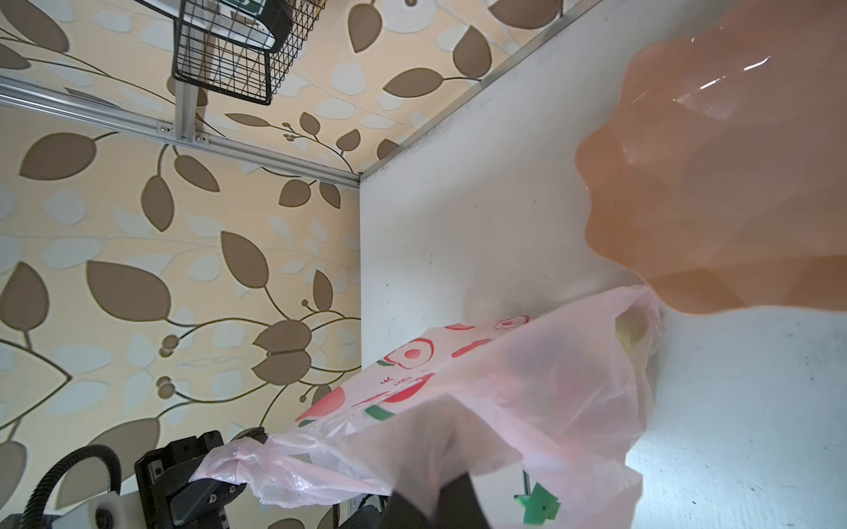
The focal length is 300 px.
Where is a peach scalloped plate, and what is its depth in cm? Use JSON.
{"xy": [713, 166], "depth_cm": 29.1}
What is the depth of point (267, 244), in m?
0.78
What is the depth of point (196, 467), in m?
0.29
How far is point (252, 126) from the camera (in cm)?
67.8
